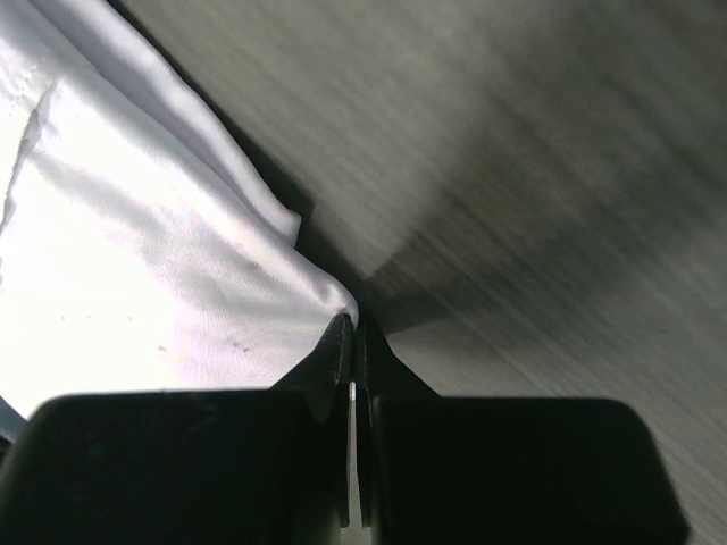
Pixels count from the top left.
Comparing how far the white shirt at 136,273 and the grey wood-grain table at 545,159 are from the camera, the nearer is the grey wood-grain table.
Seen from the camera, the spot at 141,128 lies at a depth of 12.4 centimetres.
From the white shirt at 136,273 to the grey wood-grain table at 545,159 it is 13.8 centimetres.
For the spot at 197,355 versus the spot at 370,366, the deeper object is the spot at 197,355.
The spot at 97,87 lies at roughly 12.2 centimetres from the camera.
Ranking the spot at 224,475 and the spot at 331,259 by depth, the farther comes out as the spot at 331,259.
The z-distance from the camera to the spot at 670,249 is 9.4 centimetres.
